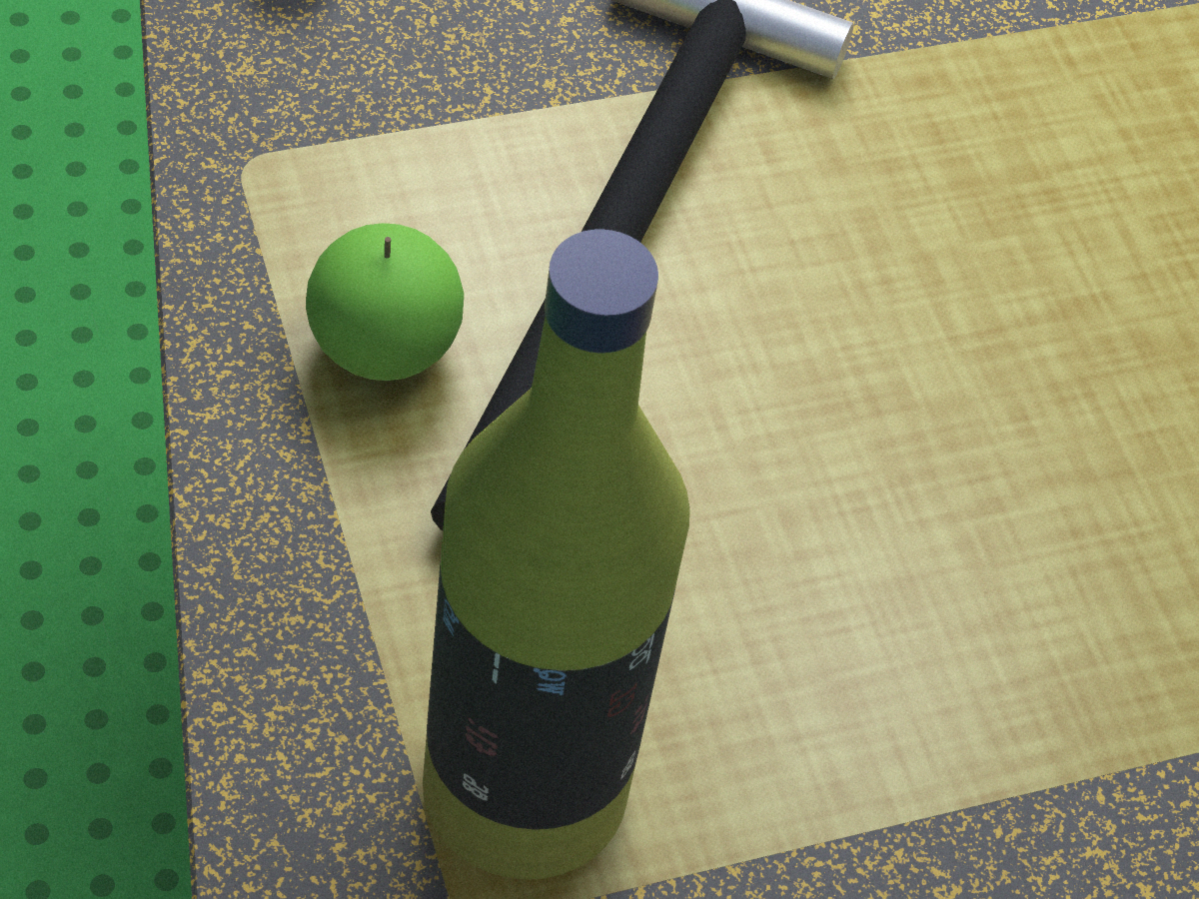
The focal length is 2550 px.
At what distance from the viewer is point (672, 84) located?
44.00 inches

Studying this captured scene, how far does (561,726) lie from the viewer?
2.714 ft

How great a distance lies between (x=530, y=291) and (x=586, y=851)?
0.27 meters

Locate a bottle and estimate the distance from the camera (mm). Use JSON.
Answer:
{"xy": [556, 584], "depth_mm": 763}

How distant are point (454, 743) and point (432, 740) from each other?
0.087 ft

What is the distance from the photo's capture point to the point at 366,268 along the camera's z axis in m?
1.00

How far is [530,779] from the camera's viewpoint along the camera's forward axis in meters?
0.86

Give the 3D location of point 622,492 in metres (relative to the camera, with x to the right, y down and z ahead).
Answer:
(0.007, 0.013, 0.751)

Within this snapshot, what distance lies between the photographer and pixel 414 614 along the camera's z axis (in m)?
0.98

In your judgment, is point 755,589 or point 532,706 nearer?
point 532,706

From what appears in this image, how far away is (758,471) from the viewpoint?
1032 mm

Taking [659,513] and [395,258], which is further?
[395,258]

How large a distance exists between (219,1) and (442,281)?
22.8 centimetres

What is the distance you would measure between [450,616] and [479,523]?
0.180 feet

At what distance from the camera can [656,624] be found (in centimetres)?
80.6

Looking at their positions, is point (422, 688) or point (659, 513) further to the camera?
point (422, 688)

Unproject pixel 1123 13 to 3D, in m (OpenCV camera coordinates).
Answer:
(0.248, -0.206, 1.205)

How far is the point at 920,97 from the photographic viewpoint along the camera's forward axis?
1161mm
